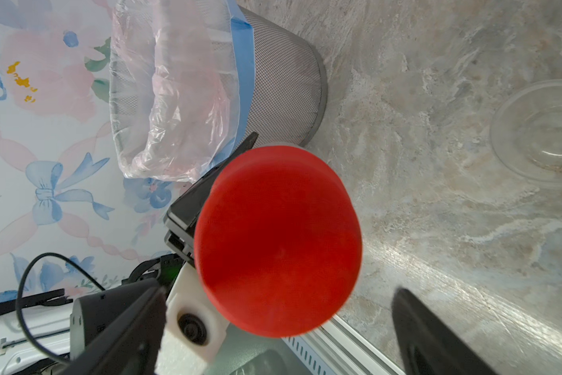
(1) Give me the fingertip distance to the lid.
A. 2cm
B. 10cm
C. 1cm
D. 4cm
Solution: A.
